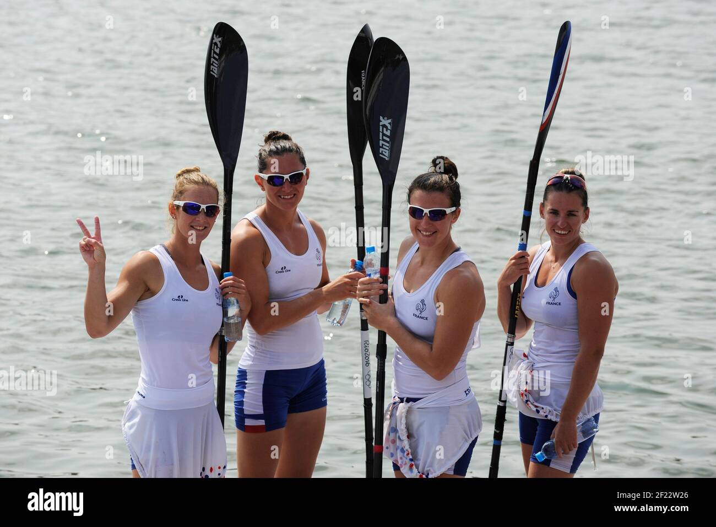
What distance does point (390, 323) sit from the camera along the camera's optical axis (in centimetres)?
430

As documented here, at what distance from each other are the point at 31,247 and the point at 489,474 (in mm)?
8571

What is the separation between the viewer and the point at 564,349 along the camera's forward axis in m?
4.47

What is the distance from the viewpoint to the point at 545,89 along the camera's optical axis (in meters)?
16.9

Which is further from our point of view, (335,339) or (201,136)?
(201,136)

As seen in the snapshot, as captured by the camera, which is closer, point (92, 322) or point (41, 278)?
point (92, 322)

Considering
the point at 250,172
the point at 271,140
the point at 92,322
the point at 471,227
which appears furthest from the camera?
the point at 250,172

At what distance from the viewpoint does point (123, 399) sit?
26.8 ft

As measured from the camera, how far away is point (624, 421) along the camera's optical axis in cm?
777

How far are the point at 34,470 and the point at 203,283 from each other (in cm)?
339

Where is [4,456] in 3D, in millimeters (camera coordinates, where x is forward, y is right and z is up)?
(7023, -2741, -1495)

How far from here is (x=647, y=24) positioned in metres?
20.4

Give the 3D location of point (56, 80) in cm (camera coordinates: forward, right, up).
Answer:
(1808, -601, 365)

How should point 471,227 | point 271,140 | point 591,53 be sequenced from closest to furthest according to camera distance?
point 271,140 < point 471,227 < point 591,53

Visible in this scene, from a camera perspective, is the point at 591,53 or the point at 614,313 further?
the point at 591,53

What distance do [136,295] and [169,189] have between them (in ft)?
32.5

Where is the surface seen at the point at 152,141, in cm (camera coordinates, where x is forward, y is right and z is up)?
(1540, -348, 207)

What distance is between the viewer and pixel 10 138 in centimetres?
1549

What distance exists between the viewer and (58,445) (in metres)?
7.29

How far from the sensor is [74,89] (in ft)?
57.6

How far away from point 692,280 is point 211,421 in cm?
786

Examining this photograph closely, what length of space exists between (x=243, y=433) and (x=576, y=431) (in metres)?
1.69

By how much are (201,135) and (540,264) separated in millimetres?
11973
